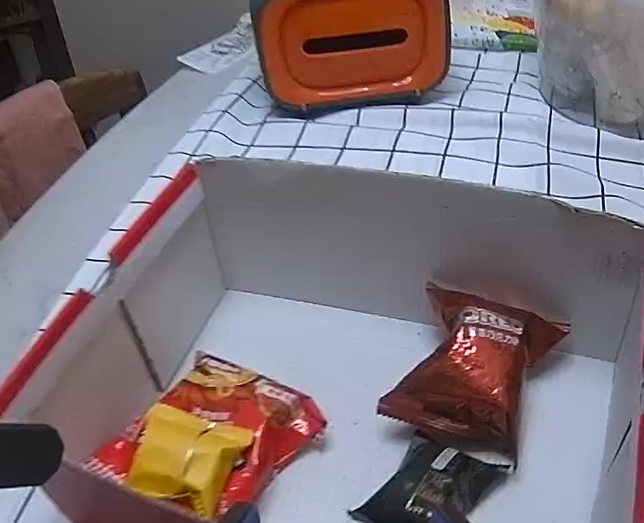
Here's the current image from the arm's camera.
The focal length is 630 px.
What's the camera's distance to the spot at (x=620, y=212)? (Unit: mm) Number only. 474
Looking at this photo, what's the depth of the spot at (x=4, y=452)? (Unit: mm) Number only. 150
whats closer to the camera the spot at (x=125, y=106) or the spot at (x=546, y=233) spot at (x=546, y=233)
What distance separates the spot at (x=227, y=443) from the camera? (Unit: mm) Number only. 301
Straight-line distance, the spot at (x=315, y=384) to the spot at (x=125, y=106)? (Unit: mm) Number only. 618
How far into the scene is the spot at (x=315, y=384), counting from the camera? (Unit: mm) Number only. 378
